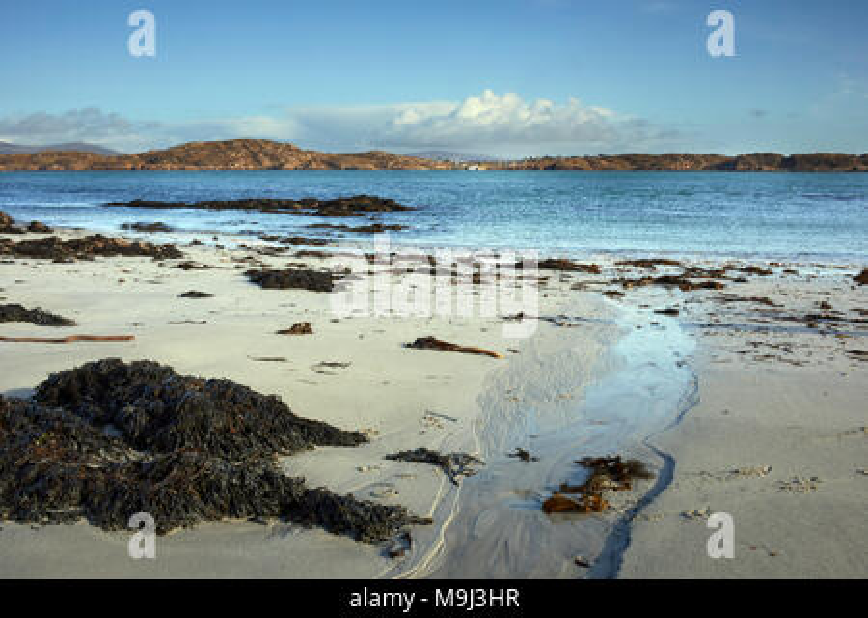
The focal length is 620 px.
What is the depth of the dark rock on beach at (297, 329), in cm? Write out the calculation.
Endpoints: (276, 331), (313, 331)
Real size ≈ 38.8 cm
Size in the image = 313 - 276 = 37 px
Distance = focal length × real size / size in the image = 620 × 38.8 / 37 = 650.2 cm
